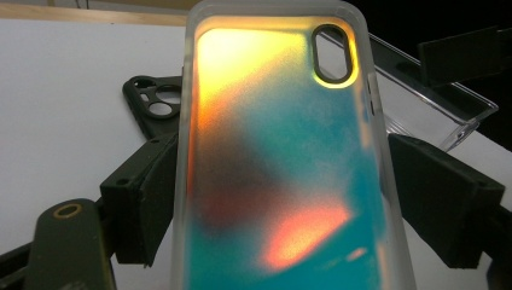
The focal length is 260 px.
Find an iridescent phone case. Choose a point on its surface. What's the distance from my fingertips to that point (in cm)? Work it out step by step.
Where the fingertips would meet: pixel (279, 149), depth ≈ 11.2 cm
Iridescent phone case: pixel (289, 220), depth ≈ 7.9 cm
Forward = object depth - fingertip depth = 7.9 - 11.2 = -3.3 cm
Right of the fingertips ≈ 0.0 cm
Down from the fingertips ≈ 2.1 cm
Straight-line distance = sqrt(forward^2 + right^2 + down^2) = sqrt((-3.3)^2 + 0.0^2 + 2.1^2) = 3.9 cm
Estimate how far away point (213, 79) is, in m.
0.09
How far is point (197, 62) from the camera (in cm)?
9.1
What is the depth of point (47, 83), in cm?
21.4
